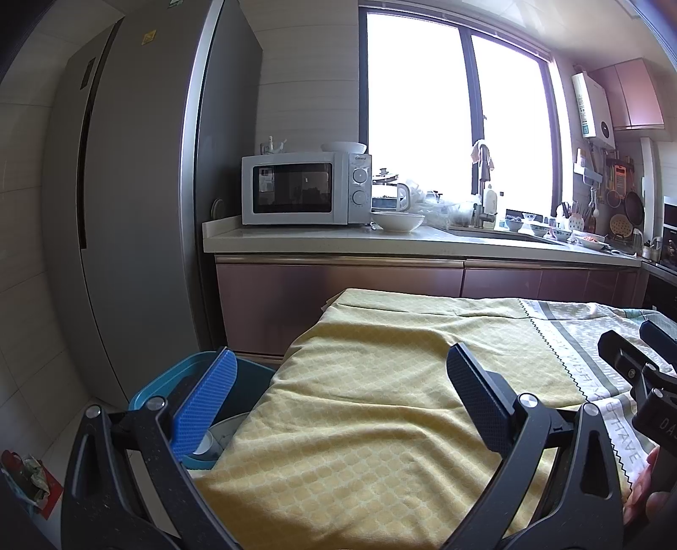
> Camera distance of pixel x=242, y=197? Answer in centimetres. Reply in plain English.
The z-distance from the camera to pixel x=242, y=197 is 82.1 cm.
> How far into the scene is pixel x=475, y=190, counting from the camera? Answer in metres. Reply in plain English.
From the viewpoint of this photo, pixel x=475, y=190 is 1.251 m away.
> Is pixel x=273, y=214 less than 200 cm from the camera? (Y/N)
Y
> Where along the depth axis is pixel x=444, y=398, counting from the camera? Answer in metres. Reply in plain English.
Pixel x=444, y=398 appears at a camera distance of 0.222 m.
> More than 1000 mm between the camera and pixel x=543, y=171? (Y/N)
Y
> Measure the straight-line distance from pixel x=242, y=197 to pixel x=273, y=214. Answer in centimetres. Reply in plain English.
Measured in 3D, the distance from pixel x=242, y=197 to pixel x=273, y=214 is 13.0 cm.
